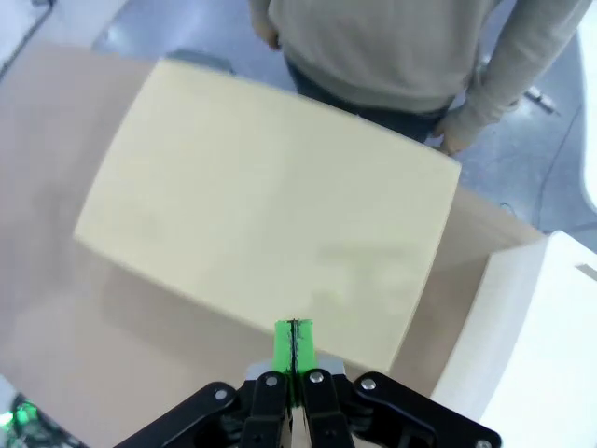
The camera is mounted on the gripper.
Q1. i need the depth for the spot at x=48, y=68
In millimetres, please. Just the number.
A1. 452

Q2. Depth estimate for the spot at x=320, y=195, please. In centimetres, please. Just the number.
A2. 29.6

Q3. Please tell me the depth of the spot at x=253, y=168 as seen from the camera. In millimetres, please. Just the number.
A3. 300

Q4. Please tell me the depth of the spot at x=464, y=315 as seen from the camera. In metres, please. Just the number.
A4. 0.403

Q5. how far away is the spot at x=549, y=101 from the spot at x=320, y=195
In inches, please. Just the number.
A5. 73.4

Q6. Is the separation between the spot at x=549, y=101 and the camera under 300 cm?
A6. yes

